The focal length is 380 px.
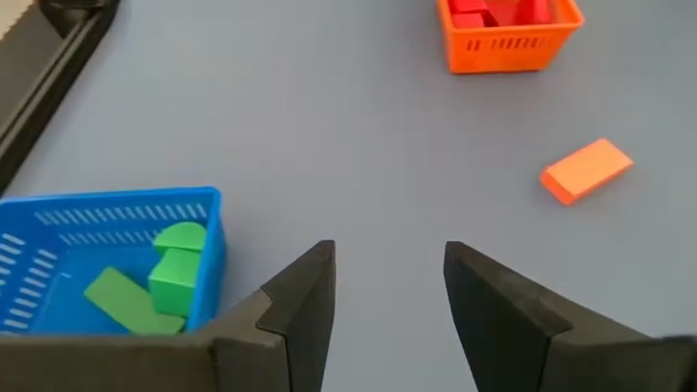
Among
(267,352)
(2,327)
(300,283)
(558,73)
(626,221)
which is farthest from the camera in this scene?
(558,73)

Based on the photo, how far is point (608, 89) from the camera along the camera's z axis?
0.342m

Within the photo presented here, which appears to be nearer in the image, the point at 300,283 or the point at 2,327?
the point at 300,283

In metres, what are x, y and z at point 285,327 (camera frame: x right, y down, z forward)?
(-0.010, 0.021, 0.062)

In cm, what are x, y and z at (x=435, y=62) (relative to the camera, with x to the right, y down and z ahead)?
(8.7, -13.4, 37.9)

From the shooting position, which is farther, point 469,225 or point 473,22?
point 473,22

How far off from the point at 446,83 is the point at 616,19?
0.214 meters

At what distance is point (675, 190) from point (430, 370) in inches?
9.18

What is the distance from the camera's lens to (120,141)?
13.93 inches

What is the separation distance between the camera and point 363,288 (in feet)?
0.848

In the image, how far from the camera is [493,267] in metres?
0.086

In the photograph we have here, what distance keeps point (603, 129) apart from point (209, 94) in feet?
1.197

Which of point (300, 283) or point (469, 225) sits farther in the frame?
point (469, 225)

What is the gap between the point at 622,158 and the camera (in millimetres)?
281

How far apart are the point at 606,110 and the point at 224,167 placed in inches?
13.33

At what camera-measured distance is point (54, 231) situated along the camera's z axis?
0.898 feet

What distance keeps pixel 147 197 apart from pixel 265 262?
3.52 inches

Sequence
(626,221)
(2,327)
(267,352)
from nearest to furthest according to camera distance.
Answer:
(267,352), (2,327), (626,221)

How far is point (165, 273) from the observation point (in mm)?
231

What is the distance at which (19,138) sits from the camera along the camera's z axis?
1.143 feet

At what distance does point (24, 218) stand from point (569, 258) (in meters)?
0.375

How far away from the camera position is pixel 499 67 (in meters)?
0.356

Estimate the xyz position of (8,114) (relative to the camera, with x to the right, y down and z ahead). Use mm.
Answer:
(-323, -78, 363)
